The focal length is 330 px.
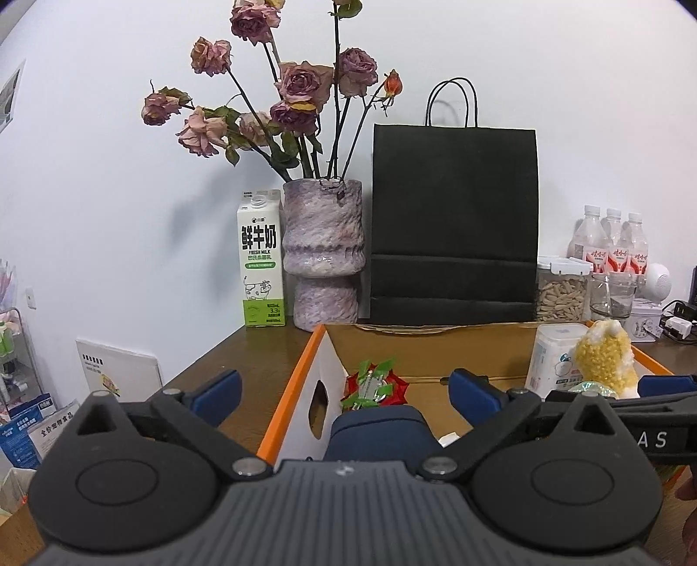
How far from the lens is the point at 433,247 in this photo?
46.8 cm

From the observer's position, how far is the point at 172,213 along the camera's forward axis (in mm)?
658

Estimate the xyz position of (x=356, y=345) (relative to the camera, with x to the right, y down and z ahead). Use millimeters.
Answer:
(11, 59, 353)

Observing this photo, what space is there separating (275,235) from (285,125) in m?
0.19

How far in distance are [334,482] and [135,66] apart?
1009 millimetres

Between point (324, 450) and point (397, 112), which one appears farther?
point (397, 112)

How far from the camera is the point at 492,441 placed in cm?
6.6

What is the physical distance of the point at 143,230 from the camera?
0.68 m

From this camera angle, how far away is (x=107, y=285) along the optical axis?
75.0 cm

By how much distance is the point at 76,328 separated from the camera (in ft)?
2.71

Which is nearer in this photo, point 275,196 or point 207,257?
point 275,196

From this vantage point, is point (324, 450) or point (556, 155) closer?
point (324, 450)

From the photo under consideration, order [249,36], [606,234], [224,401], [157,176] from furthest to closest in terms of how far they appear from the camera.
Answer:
1. [157,176]
2. [606,234]
3. [249,36]
4. [224,401]

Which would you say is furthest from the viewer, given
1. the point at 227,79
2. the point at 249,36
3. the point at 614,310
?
the point at 227,79

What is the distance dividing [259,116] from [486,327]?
0.47 m

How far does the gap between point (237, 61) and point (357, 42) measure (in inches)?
10.21

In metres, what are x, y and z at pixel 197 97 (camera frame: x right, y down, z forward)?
(-0.333, -0.434, 0.581)

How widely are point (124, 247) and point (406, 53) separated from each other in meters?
0.80

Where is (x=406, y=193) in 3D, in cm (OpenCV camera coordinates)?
(8.8, -14.4, 46.0)

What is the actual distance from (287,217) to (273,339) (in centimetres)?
19.4

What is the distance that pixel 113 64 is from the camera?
586 mm

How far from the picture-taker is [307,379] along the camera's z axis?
0.809 ft

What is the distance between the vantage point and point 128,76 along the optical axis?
0.59 m
